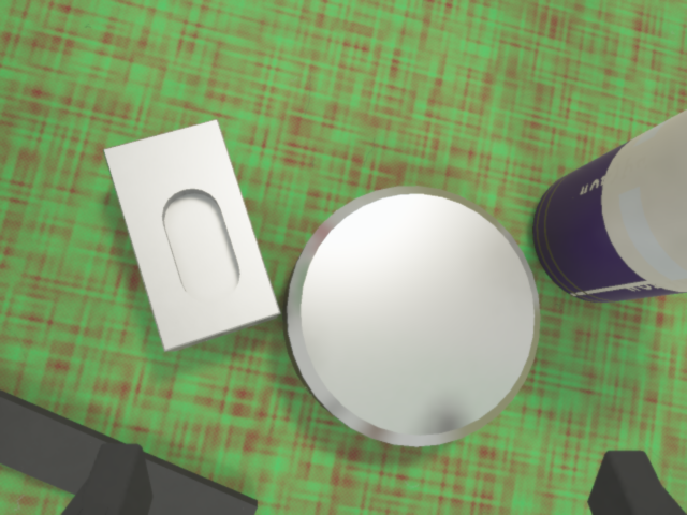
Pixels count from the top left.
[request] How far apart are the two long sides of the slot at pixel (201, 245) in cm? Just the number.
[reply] 1.8
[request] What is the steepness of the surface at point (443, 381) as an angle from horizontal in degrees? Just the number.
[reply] 0
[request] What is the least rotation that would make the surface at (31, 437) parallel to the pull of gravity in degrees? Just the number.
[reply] 90
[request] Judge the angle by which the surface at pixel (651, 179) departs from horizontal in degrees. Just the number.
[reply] 90
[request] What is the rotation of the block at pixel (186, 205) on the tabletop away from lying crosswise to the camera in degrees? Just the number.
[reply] 71
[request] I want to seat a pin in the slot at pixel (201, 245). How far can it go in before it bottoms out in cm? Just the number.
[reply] 0.7
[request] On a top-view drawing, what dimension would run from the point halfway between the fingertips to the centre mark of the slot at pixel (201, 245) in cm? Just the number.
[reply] 7.5
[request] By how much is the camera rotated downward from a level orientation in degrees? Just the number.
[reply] 78
